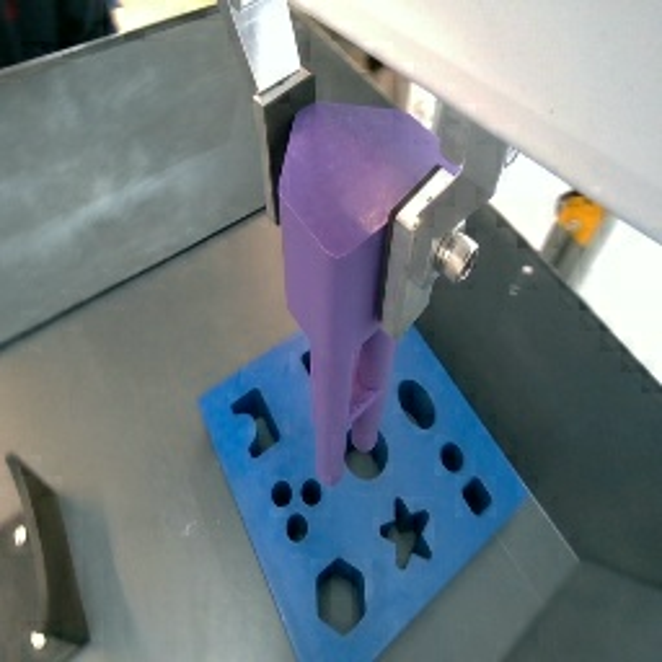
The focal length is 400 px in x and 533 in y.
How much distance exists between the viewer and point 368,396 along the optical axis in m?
0.204

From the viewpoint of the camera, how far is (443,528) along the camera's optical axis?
1.155 ft

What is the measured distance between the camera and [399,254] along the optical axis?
0.113 m

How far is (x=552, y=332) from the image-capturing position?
36.8 cm

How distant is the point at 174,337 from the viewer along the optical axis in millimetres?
488

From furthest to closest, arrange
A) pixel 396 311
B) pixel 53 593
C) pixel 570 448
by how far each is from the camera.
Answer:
pixel 570 448 > pixel 53 593 > pixel 396 311

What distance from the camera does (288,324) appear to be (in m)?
0.502

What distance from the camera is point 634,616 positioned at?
0.330 meters

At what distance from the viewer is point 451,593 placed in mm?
375

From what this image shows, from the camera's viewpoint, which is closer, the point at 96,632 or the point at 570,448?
the point at 96,632

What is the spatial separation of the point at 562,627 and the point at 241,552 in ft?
0.956

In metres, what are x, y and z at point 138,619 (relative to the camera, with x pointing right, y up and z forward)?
(-0.166, -0.194, 0.357)

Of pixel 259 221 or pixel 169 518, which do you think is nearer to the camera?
pixel 169 518

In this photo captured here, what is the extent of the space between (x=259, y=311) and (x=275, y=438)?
141mm

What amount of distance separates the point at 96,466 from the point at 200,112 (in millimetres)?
360

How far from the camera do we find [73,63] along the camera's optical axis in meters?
0.480

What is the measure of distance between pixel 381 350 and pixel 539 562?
32.1cm

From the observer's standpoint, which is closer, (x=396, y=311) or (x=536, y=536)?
(x=396, y=311)

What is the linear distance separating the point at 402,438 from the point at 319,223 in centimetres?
30.3

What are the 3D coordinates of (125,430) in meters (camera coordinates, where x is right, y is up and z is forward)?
(-0.215, -0.081, 0.435)

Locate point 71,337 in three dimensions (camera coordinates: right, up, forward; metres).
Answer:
(-0.305, -0.006, 0.483)

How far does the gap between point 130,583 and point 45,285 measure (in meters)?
0.292

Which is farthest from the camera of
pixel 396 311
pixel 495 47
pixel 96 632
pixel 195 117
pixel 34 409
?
pixel 195 117
